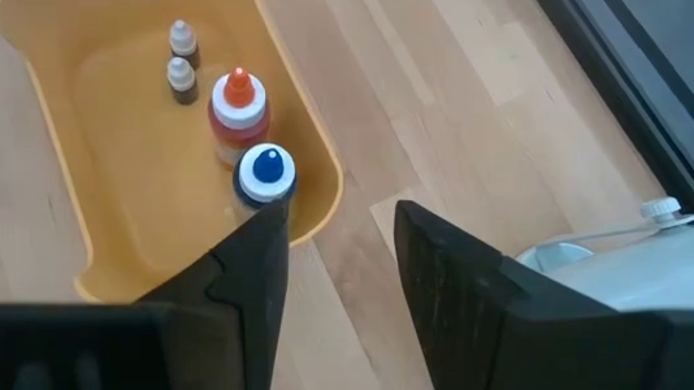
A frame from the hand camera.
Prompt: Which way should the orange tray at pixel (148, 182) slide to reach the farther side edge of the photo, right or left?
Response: right

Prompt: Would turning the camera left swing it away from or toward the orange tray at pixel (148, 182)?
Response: toward

